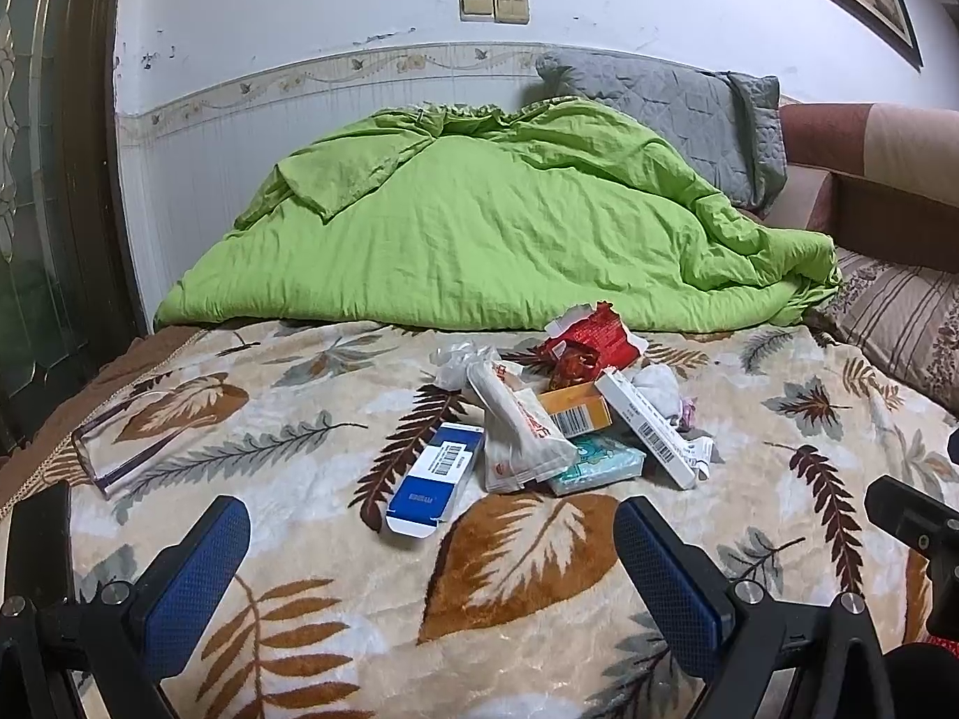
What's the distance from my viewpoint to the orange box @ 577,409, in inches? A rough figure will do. 12 inches
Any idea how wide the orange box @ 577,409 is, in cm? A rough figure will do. 4 centimeters
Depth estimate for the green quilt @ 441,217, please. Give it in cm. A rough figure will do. 66 centimeters
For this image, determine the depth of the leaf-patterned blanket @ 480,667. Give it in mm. 178 millimeters
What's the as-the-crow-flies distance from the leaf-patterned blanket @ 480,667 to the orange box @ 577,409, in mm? 201 millimeters
